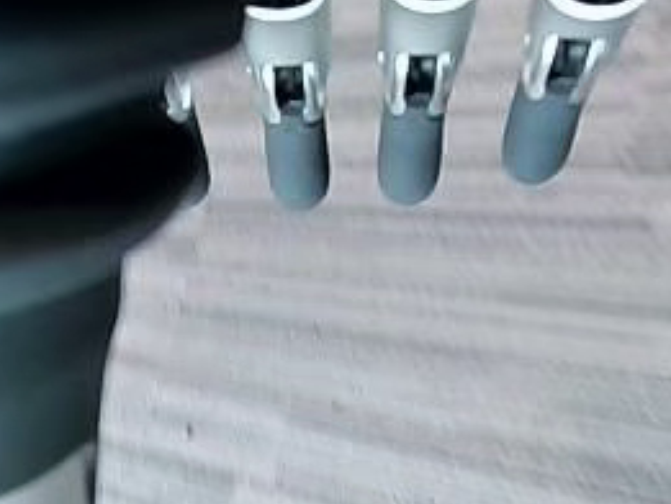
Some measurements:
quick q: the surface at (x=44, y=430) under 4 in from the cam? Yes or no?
yes
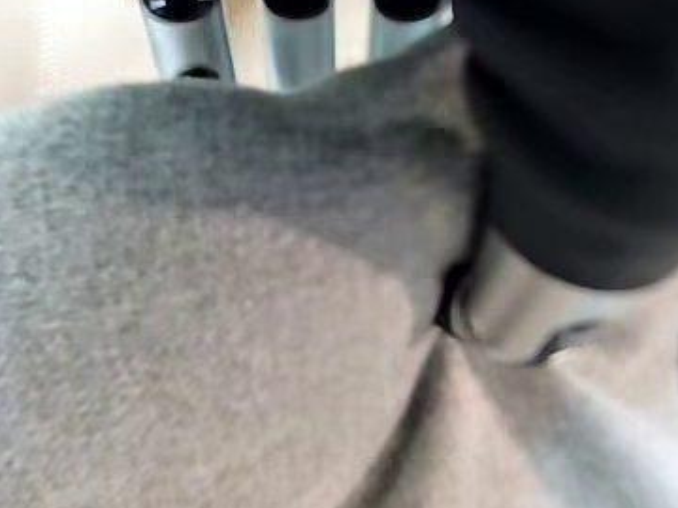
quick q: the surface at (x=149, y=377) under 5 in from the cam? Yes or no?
yes
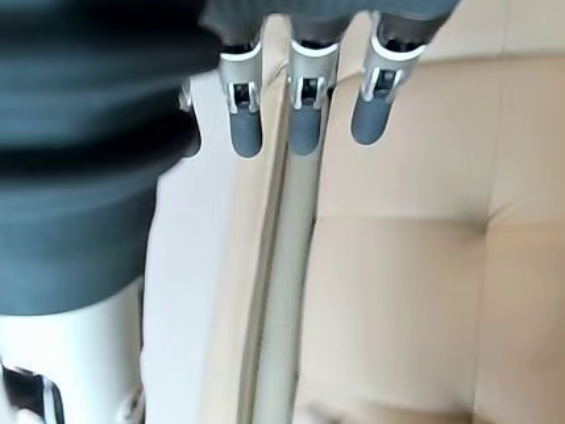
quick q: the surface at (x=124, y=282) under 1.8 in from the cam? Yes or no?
no
